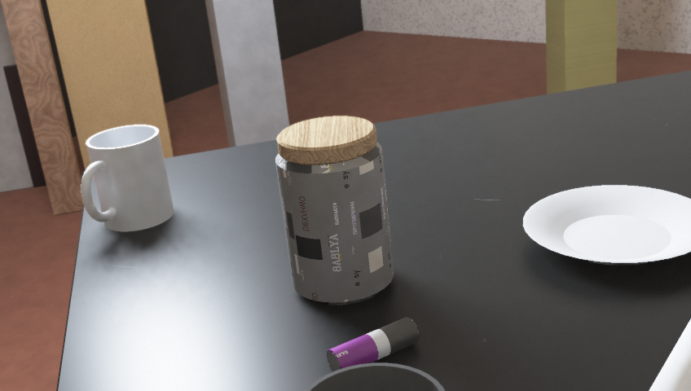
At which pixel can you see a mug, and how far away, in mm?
[127,178], 925 mm

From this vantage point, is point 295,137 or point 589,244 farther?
point 589,244

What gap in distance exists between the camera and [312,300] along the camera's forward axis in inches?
29.80

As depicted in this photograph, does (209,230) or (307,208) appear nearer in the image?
(307,208)

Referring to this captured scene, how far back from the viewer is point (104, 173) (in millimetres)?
926

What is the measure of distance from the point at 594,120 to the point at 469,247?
0.376 meters

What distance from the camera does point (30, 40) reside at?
2.506 meters

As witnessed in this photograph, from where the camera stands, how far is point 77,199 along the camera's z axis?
2696 mm

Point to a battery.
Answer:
(374, 344)

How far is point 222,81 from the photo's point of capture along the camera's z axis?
98.98 inches

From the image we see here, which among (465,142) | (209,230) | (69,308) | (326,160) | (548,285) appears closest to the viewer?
(326,160)

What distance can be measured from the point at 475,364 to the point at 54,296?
175.8 centimetres

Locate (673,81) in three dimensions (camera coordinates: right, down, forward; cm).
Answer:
(45.3, -15.8, 123.8)

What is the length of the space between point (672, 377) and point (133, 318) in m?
0.439

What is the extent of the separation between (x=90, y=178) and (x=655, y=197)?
55.4cm

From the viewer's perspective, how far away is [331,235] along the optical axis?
28.51 inches

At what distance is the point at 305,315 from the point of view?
2.444 feet

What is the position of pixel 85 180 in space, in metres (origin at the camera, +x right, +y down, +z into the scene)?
(-0.260, -0.015, 0.898)

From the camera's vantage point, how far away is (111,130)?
0.975 metres

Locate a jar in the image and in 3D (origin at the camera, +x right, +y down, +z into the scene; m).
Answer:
(335,209), at (-0.008, 0.011, 0.715)

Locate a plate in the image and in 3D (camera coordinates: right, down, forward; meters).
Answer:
(613,224), at (0.249, 0.027, 0.834)
